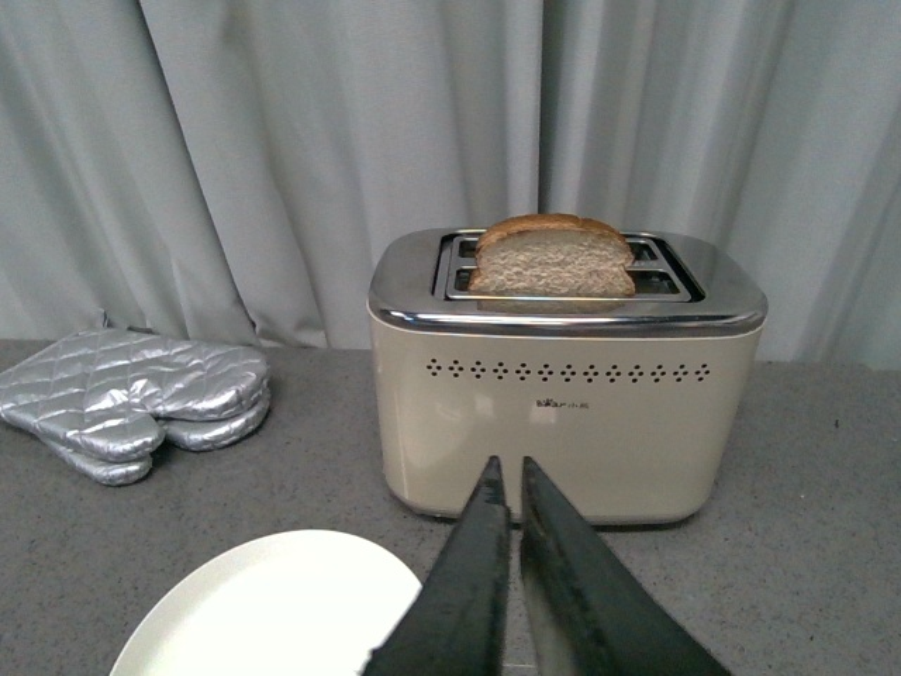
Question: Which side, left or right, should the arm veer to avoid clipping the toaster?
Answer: left

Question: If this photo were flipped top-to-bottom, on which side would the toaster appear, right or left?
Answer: right

